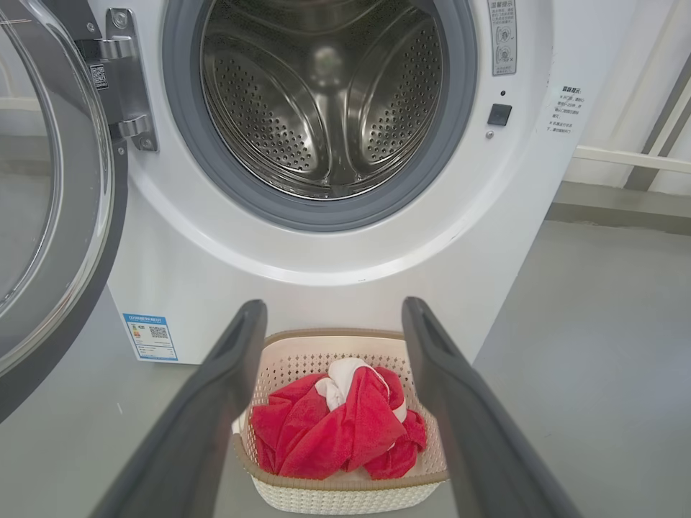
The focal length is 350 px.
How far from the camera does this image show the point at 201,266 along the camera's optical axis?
497 millimetres

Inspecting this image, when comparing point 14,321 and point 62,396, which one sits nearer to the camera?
point 14,321

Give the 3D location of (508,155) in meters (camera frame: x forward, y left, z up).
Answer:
(0.426, -0.195, 0.124)

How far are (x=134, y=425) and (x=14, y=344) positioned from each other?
32.6cm

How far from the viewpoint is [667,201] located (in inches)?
55.23

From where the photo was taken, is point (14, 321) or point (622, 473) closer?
point (14, 321)

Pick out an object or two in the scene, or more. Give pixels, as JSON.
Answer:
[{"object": "basket", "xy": [348, 496]}]

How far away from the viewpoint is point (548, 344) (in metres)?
0.83

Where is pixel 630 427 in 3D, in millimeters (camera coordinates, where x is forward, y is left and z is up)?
(680, -575, -340)

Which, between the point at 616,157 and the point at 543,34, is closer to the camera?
the point at 543,34

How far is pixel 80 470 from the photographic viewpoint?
0.46m

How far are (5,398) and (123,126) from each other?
0.935 ft

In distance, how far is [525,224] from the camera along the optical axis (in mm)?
450

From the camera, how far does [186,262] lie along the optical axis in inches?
19.34

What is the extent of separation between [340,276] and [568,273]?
3.022ft

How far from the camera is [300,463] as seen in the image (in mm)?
456

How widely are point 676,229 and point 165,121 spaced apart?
185.6cm

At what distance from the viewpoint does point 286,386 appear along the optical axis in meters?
0.55
